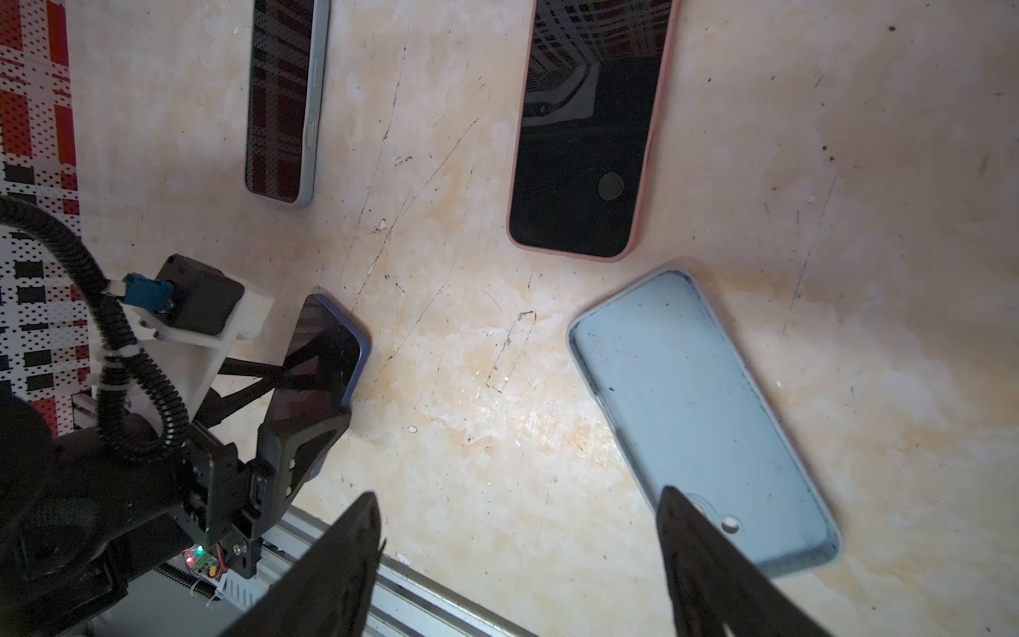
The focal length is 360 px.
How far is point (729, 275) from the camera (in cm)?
17.6
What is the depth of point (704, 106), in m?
0.174
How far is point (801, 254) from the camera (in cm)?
16.4
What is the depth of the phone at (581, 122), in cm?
19.5
